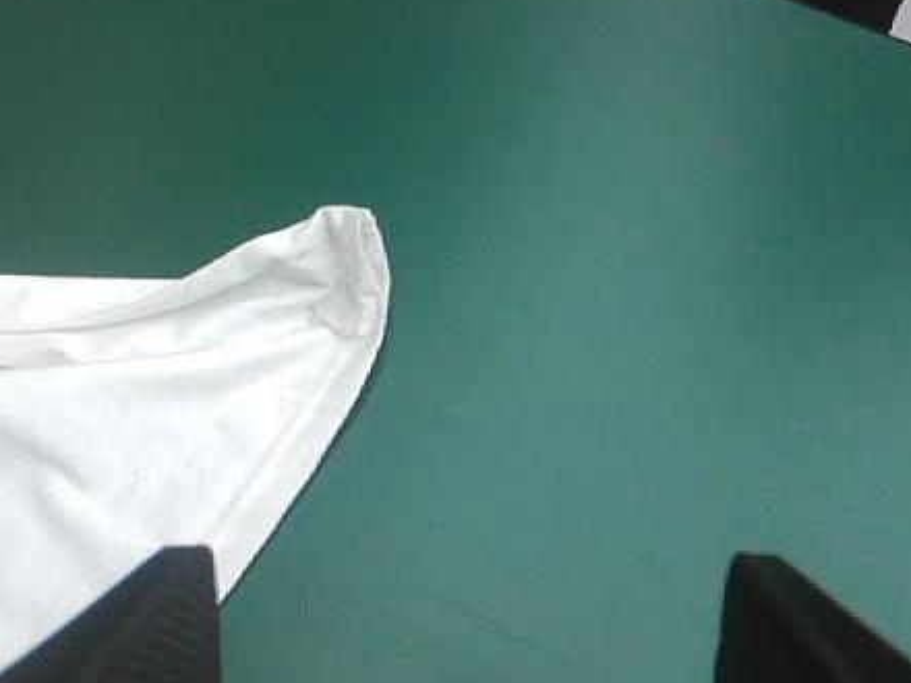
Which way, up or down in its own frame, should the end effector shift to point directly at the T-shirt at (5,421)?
Move the gripper down.

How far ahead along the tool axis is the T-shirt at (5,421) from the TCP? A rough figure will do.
Around 10 inches forward.

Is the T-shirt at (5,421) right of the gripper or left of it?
Easy: left.

